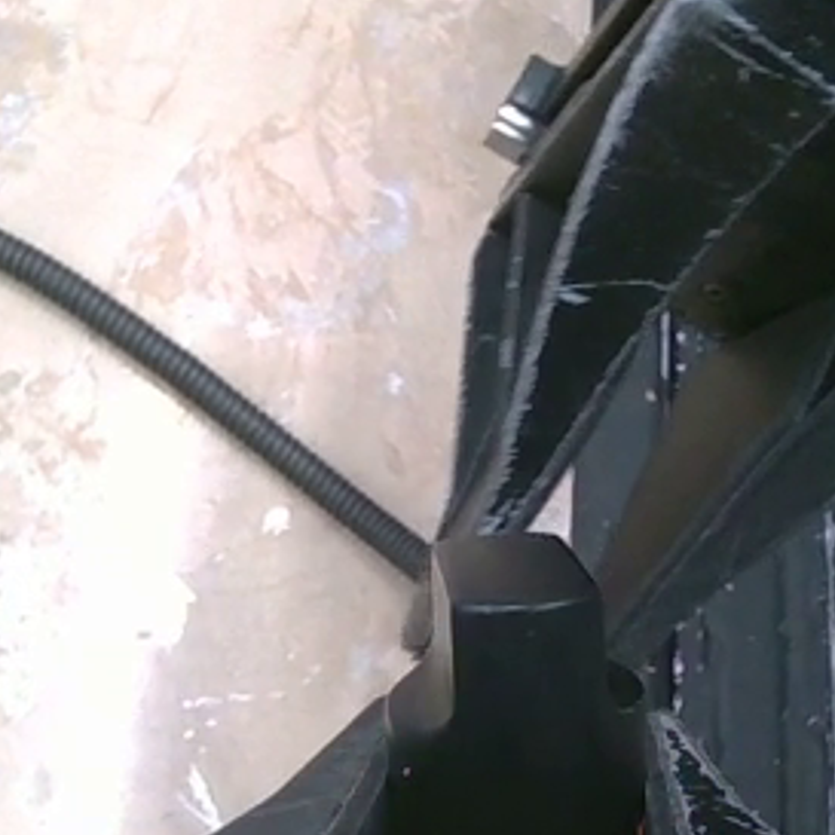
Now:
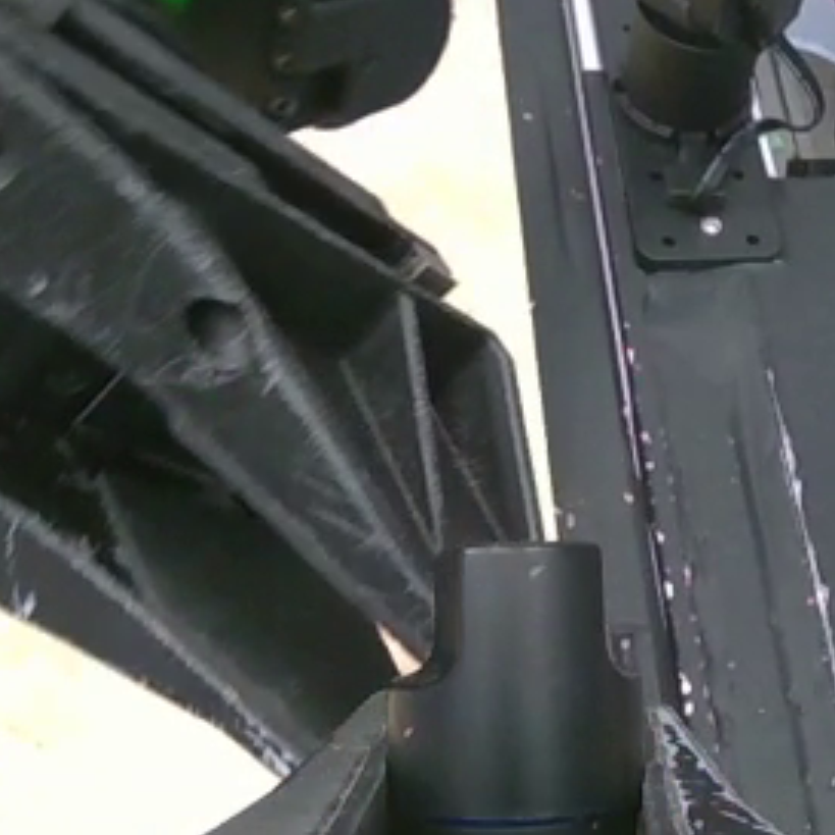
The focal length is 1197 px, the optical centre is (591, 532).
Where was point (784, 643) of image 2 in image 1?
[785, 575]
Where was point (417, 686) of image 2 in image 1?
moved
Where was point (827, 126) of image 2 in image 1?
out of view
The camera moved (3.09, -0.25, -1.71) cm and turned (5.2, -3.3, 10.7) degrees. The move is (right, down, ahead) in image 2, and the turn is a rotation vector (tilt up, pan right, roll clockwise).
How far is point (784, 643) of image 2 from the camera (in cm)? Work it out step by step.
Same point in image 1: (785, 575)
Lens distortion: small
With the camera's turn undone = (785, 575) rotated by (-5.2, 3.3, -10.7) degrees = (872, 641)
Shift in x = 872 − 784 = 88 px
Pixels from centre = 872 − 591 = 281 px
Depth = (focal length × move right − pixels from centre × move ahead) / shift = (1197 × 3.09 − 281 × (-1.71)) / 88 = (3698.73 − (-480.51)) / 88 = 4179.24 / 88 = 47.5 cm
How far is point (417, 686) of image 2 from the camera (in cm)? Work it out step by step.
Same point in image 1: it moved, so can't triangulate
Estimated depth ≈ 11.3 cm
